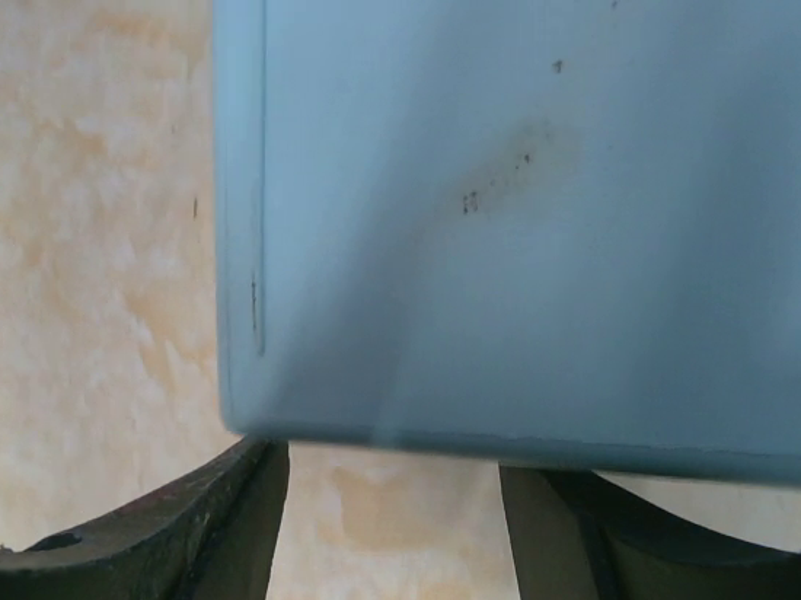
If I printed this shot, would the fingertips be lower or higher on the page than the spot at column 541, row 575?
higher
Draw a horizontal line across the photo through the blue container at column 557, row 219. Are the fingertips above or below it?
below
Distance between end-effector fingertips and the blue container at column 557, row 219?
~8 centimetres
